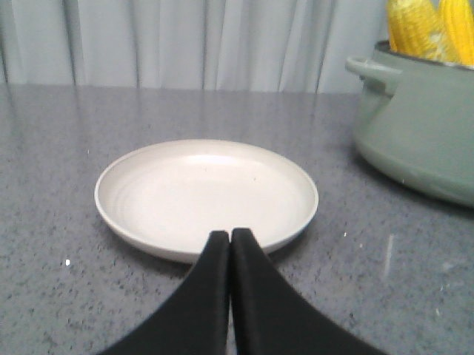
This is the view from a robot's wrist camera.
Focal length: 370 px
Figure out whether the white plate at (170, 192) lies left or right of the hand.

left

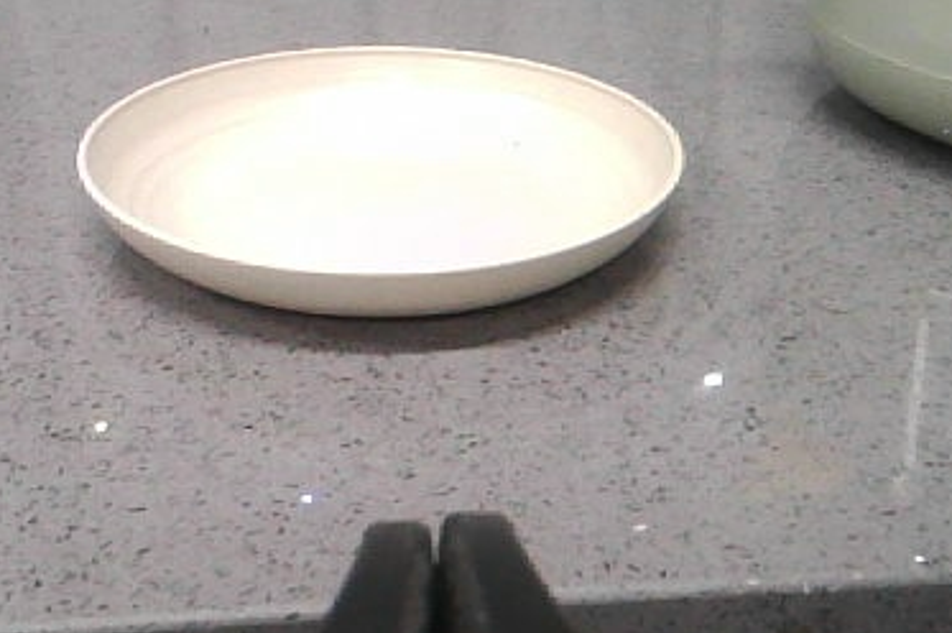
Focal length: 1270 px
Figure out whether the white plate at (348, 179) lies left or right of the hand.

left

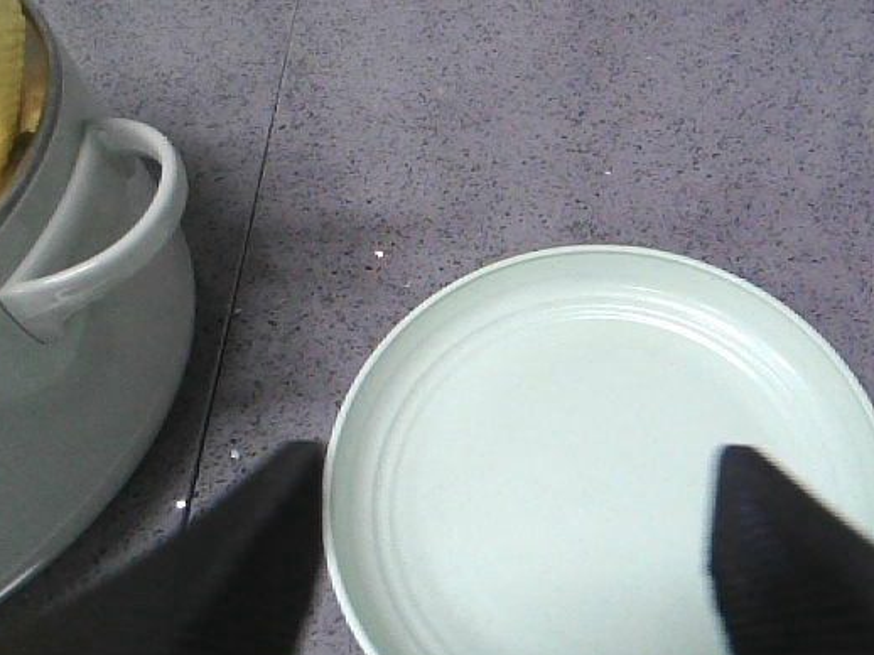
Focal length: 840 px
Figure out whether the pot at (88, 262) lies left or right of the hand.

left

